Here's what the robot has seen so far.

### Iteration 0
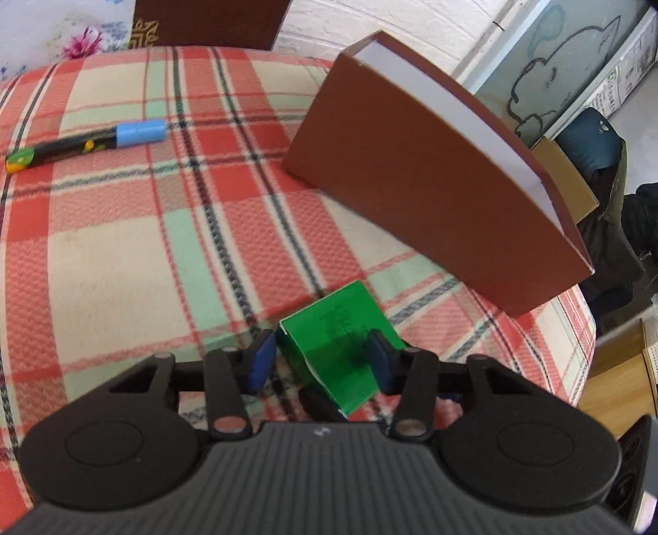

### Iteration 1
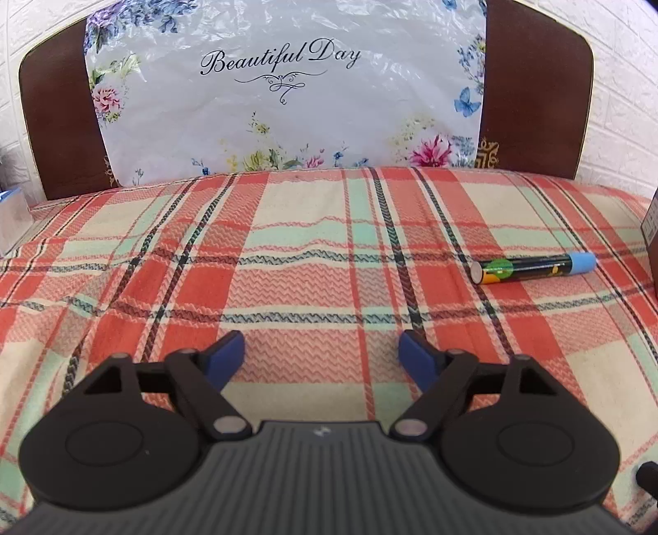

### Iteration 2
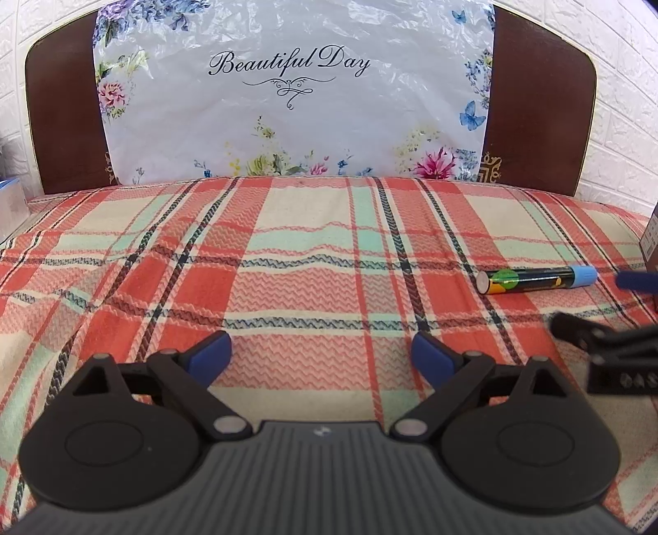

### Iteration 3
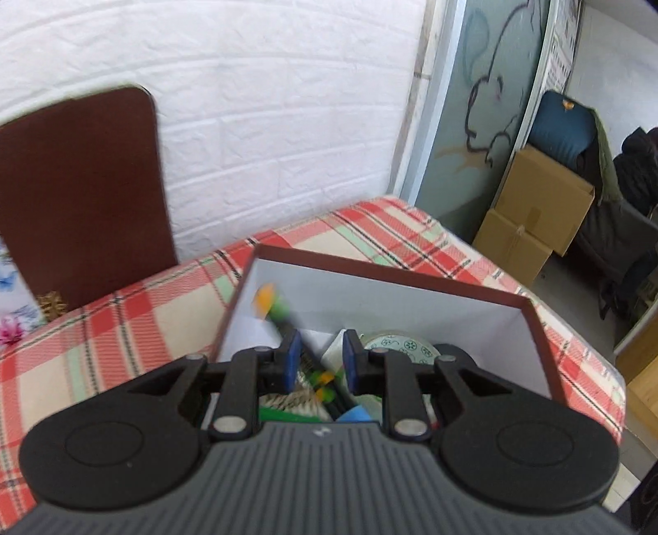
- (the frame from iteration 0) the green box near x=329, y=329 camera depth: 5.8 inches
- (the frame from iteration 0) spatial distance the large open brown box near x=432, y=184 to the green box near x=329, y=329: 4.9 inches
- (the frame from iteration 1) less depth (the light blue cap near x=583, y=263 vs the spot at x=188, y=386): The spot at x=188, y=386
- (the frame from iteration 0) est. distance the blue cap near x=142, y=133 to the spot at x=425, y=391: 9.3 inches
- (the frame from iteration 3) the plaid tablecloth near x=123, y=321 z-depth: 11.3 inches
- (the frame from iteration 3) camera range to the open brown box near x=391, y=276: 10.5 inches
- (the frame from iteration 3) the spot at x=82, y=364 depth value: 9.4 inches
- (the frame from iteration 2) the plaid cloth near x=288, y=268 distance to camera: 7.7 inches
